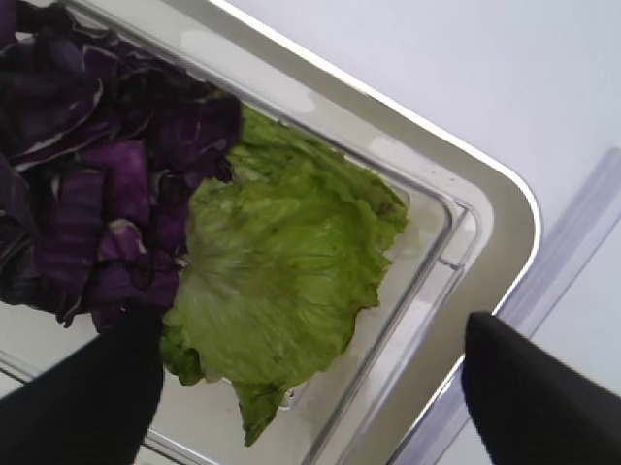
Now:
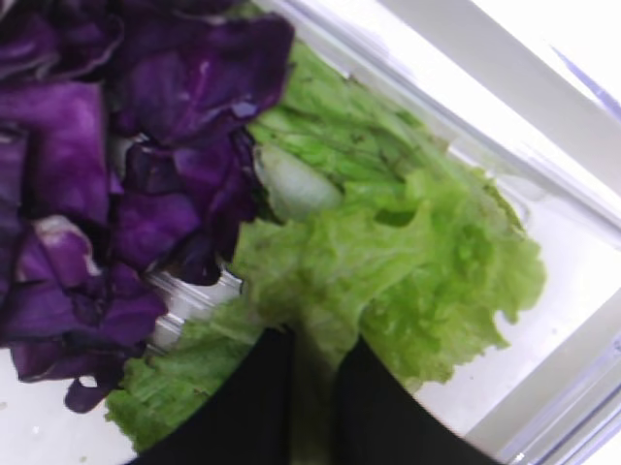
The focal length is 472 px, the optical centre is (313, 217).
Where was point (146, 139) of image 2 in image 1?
[168, 171]
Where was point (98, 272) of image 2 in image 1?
[145, 251]
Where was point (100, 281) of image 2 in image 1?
[147, 259]
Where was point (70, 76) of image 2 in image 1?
[126, 137]
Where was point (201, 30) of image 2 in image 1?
[194, 106]
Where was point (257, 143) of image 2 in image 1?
[232, 165]
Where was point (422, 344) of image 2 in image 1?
[337, 275]
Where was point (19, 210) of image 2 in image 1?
[101, 213]
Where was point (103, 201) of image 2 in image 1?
[146, 210]
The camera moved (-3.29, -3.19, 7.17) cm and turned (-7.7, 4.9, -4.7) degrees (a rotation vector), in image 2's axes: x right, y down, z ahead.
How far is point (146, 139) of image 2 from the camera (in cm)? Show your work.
In image 1: (168, 171)
Lens distortion: small
Corrected for the turn = (168, 171) rotated by (7.7, -4.9, 4.7) degrees = (126, 89)
Disparity in y = 89 − 139 = -50 px
Pixels from centre = 89 − 217 = -128 px
Depth = (focal length × move down − pixels from centre × move ahead) ÷ disparity = (472 × (-3.19) − (-128) × 7.17) ÷ (-50) = (-1505.68 − (-917.76)) ÷ (-50) = -587.92 ÷ (-50) = 11.8 cm
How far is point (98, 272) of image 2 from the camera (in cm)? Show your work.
In image 1: (145, 251)
Lens distortion: small
Corrected for the turn = (145, 251) rotated by (7.7, -4.9, 4.7) degrees = (98, 171)
Disparity in y = 171 − 272 = -101 px
Pixels from centre = 171 − 217 = -46 px
Depth = (focal length × move down − pixels from centre × move ahead) ÷ disparity = (472 × (-3.19) − (-46) × 7.17) ÷ (-101) = (-1505.68 − (-329.82)) ÷ (-101) = -1175.86 ÷ (-101) = 11.6 cm
